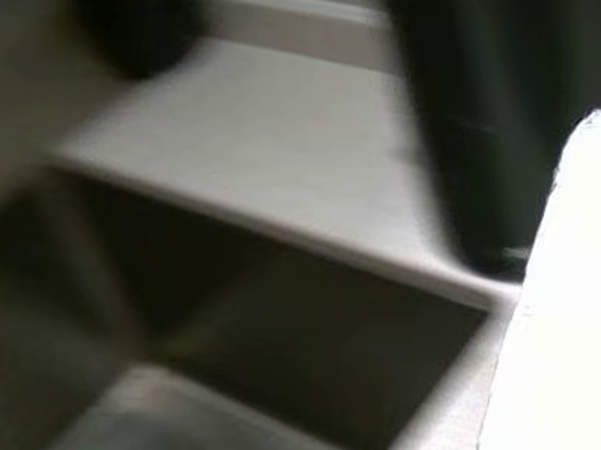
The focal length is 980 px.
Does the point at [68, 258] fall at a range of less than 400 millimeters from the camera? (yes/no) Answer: no
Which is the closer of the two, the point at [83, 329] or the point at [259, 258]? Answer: Looking at the point at [83, 329] and the point at [259, 258], what sits nearer the lens is the point at [259, 258].
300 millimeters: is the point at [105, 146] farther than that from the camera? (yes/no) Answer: yes
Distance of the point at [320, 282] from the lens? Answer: The z-distance from the camera to the point at [320, 282] is 633 millimeters.
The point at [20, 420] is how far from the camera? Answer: In camera coordinates, the point at [20, 420] has a depth of 818 millimeters.
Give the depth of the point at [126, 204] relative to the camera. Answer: The distance from the camera to the point at [126, 204] is 724 millimeters.
